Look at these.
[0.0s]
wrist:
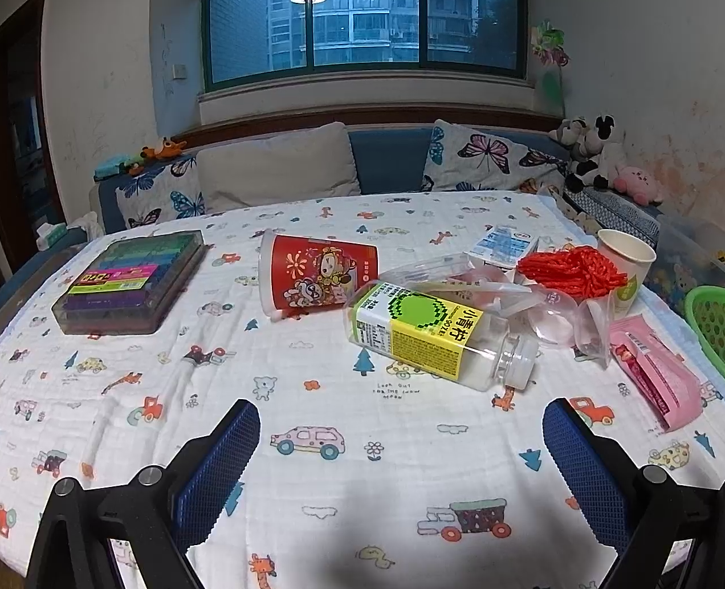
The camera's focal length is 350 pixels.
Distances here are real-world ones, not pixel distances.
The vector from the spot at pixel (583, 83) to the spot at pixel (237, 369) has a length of 190.5 centimetres.
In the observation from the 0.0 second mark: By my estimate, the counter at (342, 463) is 21.9 centimetres from the camera.
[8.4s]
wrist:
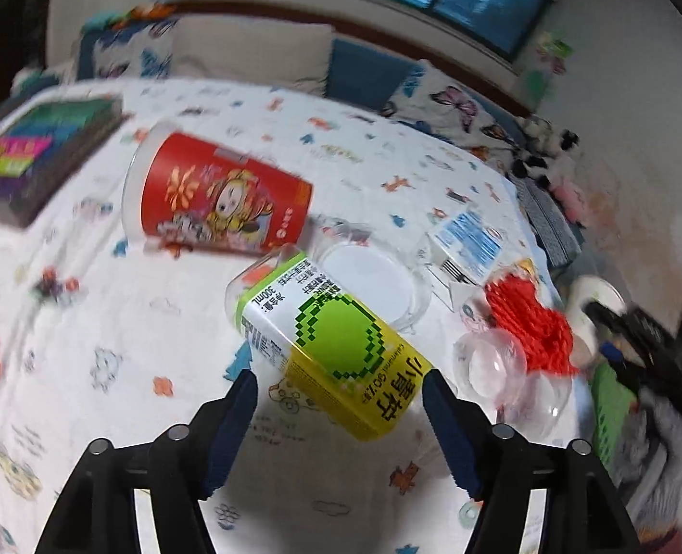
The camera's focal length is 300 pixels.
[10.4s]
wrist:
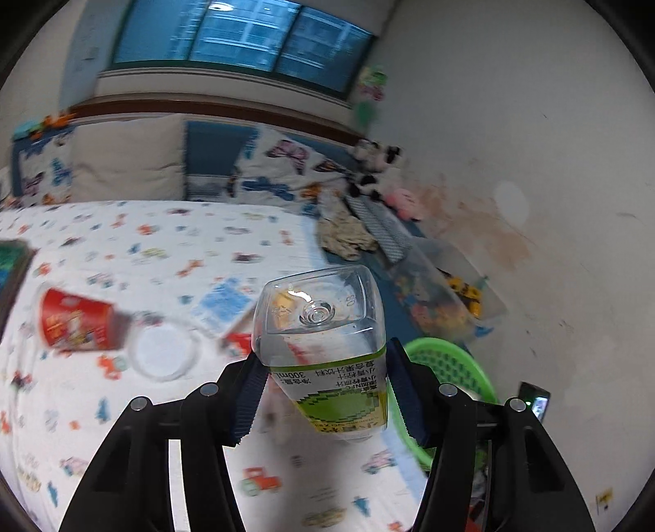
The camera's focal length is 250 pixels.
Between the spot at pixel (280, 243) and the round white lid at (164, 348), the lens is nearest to the round white lid at (164, 348).
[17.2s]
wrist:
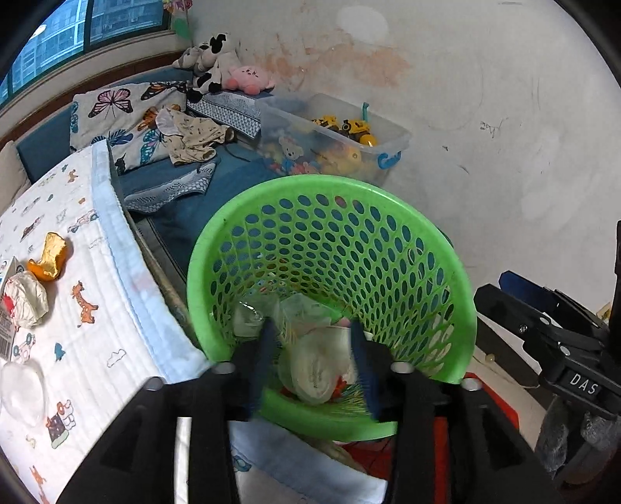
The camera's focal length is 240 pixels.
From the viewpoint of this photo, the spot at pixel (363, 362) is 8.6 centimetres away.
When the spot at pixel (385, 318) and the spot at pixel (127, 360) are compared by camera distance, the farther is the spot at pixel (385, 318).
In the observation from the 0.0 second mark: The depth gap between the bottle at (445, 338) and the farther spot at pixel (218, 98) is 148.9 centimetres.
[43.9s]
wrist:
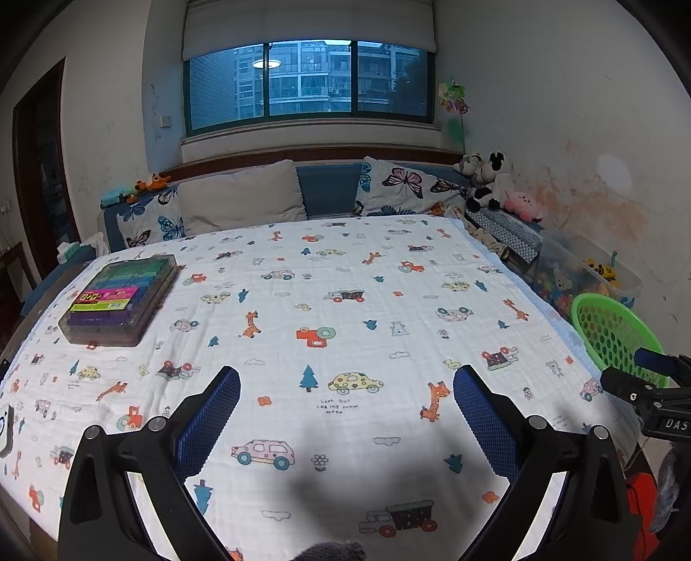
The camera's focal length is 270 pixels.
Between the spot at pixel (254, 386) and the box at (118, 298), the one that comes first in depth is the spot at pixel (254, 386).
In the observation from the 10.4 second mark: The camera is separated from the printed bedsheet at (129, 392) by 20.5 centimetres.
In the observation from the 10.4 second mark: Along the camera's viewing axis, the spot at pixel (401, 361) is 9.3 centimetres out.
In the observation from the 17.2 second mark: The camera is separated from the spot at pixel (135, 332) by 13.8 centimetres.
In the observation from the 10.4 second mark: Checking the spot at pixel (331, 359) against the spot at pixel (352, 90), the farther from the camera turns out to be the spot at pixel (352, 90).
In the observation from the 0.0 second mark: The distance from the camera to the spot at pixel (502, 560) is 14.8 centimetres.
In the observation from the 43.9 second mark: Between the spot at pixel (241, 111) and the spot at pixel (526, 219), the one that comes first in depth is the spot at pixel (526, 219).
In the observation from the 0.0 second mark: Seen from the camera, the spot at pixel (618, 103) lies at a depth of 107.3 centimetres.
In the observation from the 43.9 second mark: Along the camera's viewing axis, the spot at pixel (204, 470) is 16.5 centimetres out.
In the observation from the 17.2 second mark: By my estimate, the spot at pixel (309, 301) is 40.6 centimetres from the camera.
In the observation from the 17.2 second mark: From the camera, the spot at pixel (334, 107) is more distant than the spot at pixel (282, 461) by 64.3 centimetres.
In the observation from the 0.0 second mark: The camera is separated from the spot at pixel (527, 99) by 180.2 centimetres.
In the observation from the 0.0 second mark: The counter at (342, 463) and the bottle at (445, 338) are 11.8 centimetres apart.
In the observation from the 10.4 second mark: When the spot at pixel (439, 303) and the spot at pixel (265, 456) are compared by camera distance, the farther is the spot at pixel (439, 303).
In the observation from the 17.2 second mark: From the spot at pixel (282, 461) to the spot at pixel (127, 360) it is 12.7 centimetres.
